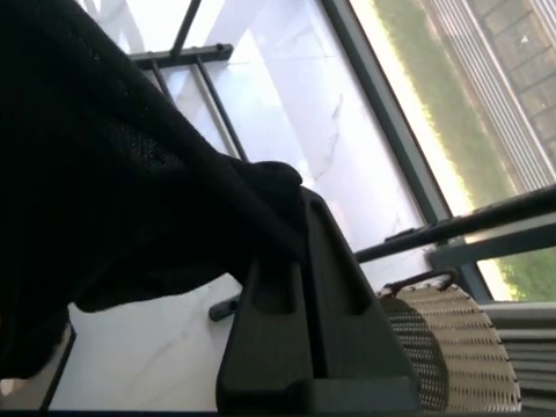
Find the real distance, not the image one, between pixel (512, 24) and pixel (258, 88). Use m. Round it. -> 0.8 metres
depth of pixel (326, 80) relative to pixel (458, 324), how much more
Use m. Round it. -> 0.6 metres
Checking: how far is pixel (529, 36) from my camera right now, in m? Round it. -> 1.1 metres
